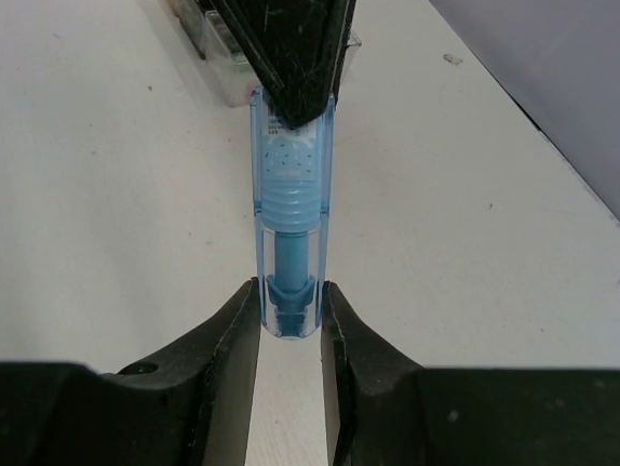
Q: In this image, which is closer: the point at (228, 294) or the point at (282, 144)?
A: the point at (282, 144)
Q: In this image, which is closer: the point at (230, 340) or the blue pen located at (291, 212)?
A: the point at (230, 340)
Q: In this image, which is closer: the point at (522, 294) or the point at (342, 327)?
A: the point at (342, 327)
Q: Depth of the point at (1, 177) from the viewer? Report lengths in millimetres.
A: 364 mm
Q: Between the point at (230, 340) and the blue pen located at (291, 212), how far is it? Report lengths in millimetres.
A: 52 mm
Q: Need depth of the point at (50, 104) from the camera. Report lengths in millimetres.
A: 416 mm
Q: Let me check the distance from the point at (522, 294) to the point at (228, 294). Report lengths in millimetres.
A: 307 mm
